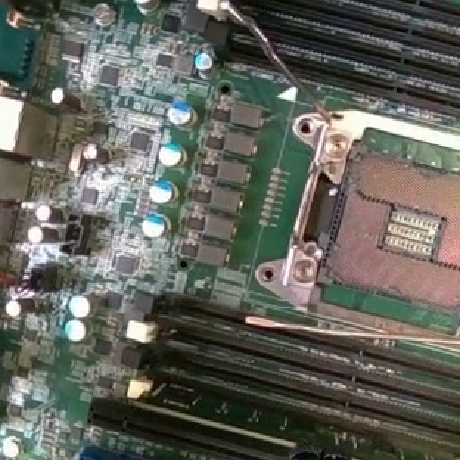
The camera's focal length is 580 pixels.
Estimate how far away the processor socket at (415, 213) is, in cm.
21.1
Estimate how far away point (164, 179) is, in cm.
21.7
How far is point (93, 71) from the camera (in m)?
0.214
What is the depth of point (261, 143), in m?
0.213
